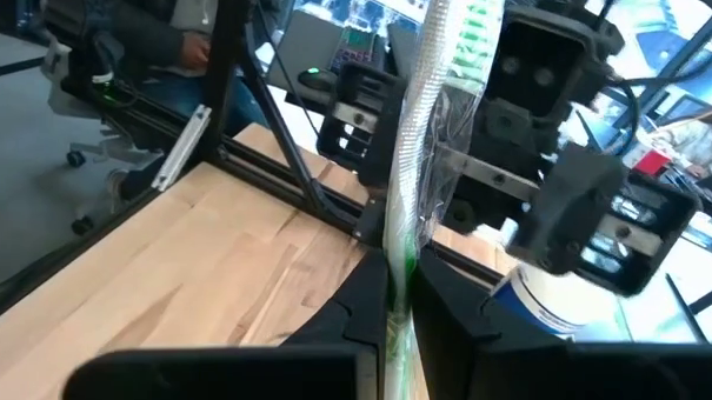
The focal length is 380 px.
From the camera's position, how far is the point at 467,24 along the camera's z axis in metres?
0.09

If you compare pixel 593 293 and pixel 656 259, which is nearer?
pixel 656 259

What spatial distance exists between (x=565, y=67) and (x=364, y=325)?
185 millimetres

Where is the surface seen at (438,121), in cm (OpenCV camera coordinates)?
(2.1, -2.0, 9.5)

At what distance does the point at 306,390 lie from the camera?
36 millimetres

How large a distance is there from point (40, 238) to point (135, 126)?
3.386 feet

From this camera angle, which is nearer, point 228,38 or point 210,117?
point 228,38

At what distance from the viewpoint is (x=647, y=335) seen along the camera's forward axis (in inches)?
90.22

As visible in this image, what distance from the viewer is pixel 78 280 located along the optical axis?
46.1cm

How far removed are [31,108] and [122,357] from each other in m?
2.42

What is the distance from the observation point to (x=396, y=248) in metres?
0.10

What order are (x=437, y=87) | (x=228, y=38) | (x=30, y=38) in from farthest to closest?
(x=30, y=38) → (x=228, y=38) → (x=437, y=87)

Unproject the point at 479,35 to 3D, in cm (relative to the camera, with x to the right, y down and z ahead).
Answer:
(2.9, -3.9, 8.8)

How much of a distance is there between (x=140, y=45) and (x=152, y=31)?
5.1 centimetres

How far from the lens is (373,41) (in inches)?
51.04

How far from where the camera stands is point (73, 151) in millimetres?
1673

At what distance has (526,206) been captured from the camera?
0.645 feet
